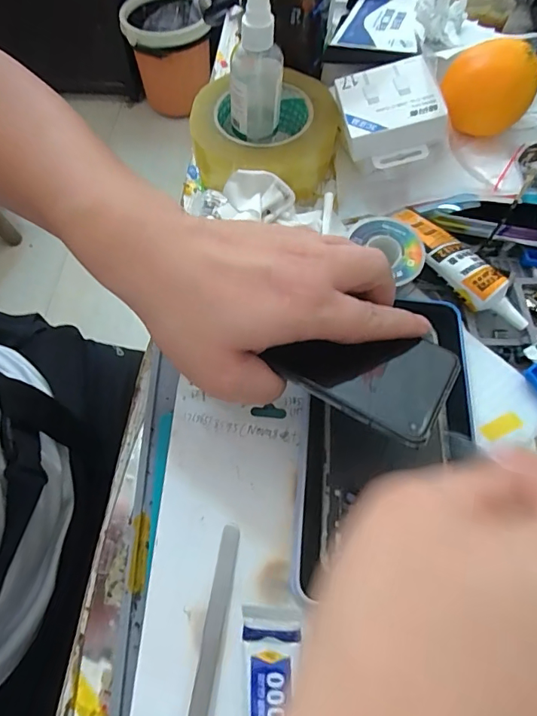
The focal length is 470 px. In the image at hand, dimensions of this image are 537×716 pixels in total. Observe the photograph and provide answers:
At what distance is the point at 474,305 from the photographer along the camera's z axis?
32.3 centimetres

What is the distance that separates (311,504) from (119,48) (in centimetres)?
143.3

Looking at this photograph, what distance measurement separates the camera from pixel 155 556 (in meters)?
0.259

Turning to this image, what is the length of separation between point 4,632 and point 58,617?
11.1 centimetres

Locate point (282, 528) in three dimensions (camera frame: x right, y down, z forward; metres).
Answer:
(0.007, 0.094, 0.270)

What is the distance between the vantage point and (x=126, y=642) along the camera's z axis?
25.2 centimetres

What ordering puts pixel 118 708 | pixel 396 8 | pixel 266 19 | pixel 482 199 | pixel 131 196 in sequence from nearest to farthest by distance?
pixel 131 196, pixel 118 708, pixel 266 19, pixel 482 199, pixel 396 8

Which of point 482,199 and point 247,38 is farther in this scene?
point 482,199

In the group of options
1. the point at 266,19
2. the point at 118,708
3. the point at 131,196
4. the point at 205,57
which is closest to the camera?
the point at 131,196

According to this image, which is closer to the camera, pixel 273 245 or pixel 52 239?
pixel 273 245

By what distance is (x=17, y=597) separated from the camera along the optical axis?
0.383m

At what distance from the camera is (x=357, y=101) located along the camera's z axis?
34.7 cm

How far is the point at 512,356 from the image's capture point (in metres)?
0.321

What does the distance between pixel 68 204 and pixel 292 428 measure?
180 mm

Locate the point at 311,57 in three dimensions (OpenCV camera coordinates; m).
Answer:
(0.037, -0.263, 0.389)

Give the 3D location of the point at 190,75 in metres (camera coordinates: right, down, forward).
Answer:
(-0.217, -0.786, 1.218)

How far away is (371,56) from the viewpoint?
386mm

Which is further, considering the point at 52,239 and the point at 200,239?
the point at 52,239

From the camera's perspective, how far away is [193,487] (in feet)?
0.904

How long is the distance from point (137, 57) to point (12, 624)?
1.369m

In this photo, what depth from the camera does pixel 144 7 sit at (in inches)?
48.87

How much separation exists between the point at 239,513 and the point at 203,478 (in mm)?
29

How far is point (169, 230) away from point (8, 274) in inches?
48.11
